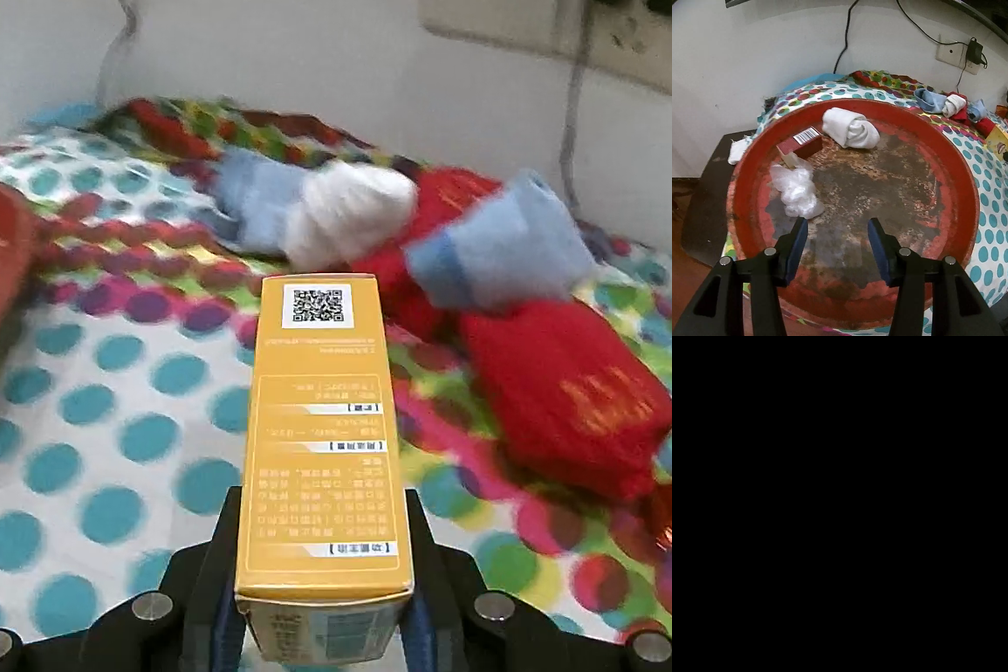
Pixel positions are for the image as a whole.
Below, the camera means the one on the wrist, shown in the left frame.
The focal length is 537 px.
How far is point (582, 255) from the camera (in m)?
0.20
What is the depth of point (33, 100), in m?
0.48
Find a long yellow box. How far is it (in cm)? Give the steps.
Position in the image: (320, 430)
Edge pixels: (244, 469), (401, 469)
Size in pixels = 401 − 244 = 157 px
True size ≈ 2.9 cm
Depth = focal length × true size ÷ size in pixels = 537 × 2.9 ÷ 157 = 9.9 cm
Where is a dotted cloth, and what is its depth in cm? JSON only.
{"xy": [80, 500], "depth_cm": 17.7}
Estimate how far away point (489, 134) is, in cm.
32.3
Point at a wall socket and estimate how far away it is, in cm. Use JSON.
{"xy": [609, 18], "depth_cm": 23.1}
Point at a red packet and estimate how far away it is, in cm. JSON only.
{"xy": [569, 404], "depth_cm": 16.5}
